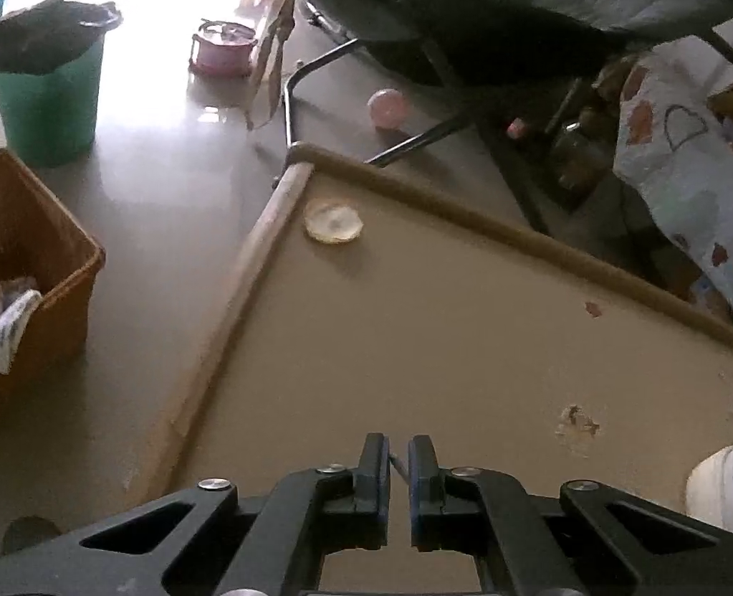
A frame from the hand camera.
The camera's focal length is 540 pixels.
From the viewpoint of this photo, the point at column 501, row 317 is 29.8 centimetres away.
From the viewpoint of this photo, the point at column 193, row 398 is 20.7 centimetres away.
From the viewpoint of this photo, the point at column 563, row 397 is 27.3 centimetres away.
